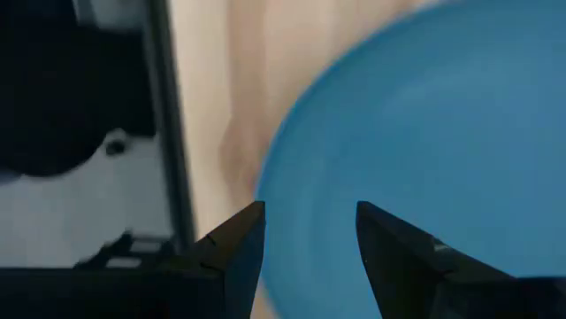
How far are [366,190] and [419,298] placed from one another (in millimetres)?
114

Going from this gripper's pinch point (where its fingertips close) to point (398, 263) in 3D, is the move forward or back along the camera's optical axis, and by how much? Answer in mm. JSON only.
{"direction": "back", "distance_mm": 36}

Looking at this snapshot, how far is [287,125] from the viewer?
0.172 meters

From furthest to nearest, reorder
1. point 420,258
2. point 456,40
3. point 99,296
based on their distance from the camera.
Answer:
point 456,40
point 420,258
point 99,296

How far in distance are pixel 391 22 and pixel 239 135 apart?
0.360 feet

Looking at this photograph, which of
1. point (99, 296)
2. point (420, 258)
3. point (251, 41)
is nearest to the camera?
point (99, 296)

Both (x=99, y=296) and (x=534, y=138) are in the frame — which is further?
(x=534, y=138)

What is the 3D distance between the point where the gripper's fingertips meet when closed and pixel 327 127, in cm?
7.1

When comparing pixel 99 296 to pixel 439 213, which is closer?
pixel 99 296

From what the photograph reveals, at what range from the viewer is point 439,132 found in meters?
0.159

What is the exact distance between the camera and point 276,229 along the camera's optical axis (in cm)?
18.7

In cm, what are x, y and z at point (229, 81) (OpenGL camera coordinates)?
(-3.4, 5.0, -17.9)

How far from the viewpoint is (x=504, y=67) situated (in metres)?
0.144

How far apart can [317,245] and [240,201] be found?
0.060 metres

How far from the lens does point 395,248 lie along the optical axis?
2.88 inches

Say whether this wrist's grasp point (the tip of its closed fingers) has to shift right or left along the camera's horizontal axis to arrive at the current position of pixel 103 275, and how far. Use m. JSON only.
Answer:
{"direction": "left", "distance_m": 0.032}

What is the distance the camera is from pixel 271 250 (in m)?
0.190

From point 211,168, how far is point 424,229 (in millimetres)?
143

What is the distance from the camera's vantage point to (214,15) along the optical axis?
0.170m

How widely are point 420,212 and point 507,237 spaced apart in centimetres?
5.1

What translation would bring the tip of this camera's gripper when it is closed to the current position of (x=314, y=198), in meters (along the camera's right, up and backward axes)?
(0.009, -0.006, -0.072)

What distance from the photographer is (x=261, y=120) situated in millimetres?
182

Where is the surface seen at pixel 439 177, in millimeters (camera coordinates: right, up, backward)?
(90, -10, -166)

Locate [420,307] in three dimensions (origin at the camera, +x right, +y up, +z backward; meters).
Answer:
(0.031, -0.033, -0.064)

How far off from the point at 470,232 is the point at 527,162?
5.0 centimetres

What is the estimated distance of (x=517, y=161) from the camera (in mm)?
156

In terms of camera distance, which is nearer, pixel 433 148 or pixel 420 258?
pixel 420 258
